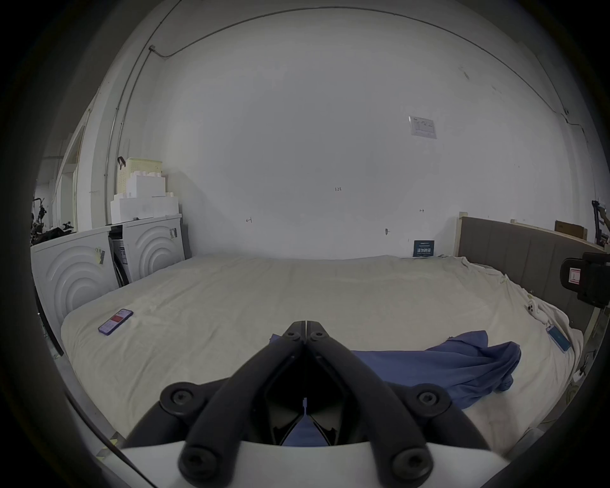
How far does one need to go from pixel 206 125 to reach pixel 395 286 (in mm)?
1763

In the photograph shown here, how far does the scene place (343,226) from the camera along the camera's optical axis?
3.878 feet

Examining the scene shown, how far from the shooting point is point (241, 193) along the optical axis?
123.3 centimetres

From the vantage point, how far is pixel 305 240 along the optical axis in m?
1.235

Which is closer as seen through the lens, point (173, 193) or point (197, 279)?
point (197, 279)

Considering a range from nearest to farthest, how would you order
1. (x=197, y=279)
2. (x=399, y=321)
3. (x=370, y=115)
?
(x=399, y=321), (x=197, y=279), (x=370, y=115)

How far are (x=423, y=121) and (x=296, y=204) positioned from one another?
1.157 metres

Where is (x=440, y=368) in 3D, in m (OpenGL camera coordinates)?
(0.265, -0.243, -0.231)

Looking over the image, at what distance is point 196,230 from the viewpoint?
4.424 ft

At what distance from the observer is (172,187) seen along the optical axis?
51.41 inches

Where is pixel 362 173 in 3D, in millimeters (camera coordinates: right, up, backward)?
(376, 468, -1095)

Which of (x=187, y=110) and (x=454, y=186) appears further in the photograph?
(x=187, y=110)

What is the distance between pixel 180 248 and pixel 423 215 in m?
1.854

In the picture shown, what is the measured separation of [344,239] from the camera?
119.7 cm

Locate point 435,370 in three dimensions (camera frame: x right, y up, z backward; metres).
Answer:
(0.251, -0.245, -0.231)

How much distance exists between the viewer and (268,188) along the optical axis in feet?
3.937

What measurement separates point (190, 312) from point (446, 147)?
178.9cm

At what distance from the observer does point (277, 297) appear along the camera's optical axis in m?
0.642

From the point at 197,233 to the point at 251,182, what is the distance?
65.7 cm

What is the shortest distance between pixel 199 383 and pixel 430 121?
179.6cm

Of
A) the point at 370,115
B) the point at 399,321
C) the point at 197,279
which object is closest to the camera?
the point at 399,321

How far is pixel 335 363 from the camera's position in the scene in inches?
2.64

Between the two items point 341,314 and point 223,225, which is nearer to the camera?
point 341,314
